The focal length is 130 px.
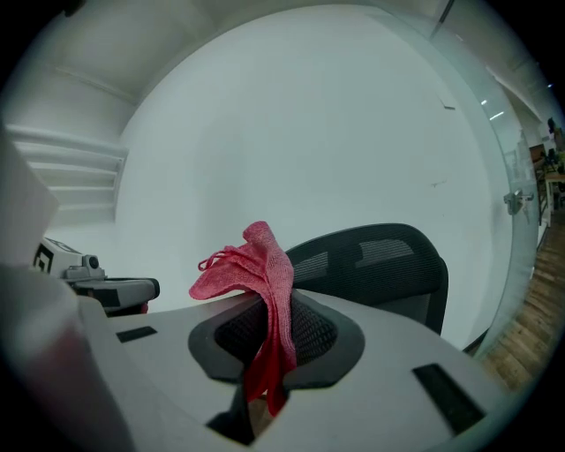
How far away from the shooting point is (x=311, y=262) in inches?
9.62

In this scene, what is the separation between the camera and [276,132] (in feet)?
1.213

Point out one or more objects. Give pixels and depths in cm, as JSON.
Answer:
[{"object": "backrest", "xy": [379, 260], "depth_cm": 21.1}, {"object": "pink-red cloth", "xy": [259, 270], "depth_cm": 10.1}]

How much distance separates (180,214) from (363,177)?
0.677 meters

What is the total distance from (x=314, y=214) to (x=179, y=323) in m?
0.352

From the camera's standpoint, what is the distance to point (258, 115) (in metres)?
0.378

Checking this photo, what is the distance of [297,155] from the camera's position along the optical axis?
361 mm

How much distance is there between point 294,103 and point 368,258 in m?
0.489

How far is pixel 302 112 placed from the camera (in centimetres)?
34.6

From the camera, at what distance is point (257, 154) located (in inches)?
15.32

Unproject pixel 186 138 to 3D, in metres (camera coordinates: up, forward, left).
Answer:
(0.380, 0.457, 0.427)

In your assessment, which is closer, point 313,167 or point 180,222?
point 313,167

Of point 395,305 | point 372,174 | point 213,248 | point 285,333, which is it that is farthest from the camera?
point 213,248

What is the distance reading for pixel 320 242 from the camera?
25.4 centimetres

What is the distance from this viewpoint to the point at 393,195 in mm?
305

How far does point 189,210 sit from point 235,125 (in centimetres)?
36.7

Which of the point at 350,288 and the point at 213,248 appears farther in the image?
the point at 213,248

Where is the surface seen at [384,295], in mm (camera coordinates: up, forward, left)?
(-146, 212, -206)
